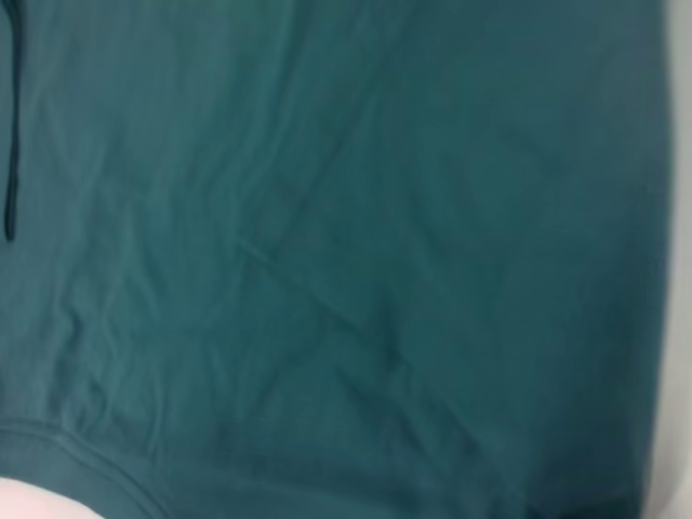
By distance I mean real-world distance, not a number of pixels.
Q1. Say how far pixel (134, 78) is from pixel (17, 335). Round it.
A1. Approx. 0.14 meters

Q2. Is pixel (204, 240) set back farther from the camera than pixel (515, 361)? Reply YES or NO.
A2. YES

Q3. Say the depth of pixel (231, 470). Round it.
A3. Approx. 0.25 meters

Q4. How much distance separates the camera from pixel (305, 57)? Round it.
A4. Approx. 0.26 meters

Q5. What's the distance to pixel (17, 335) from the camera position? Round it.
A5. Approx. 0.33 meters

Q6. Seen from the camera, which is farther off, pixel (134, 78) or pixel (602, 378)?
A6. Pixel (134, 78)

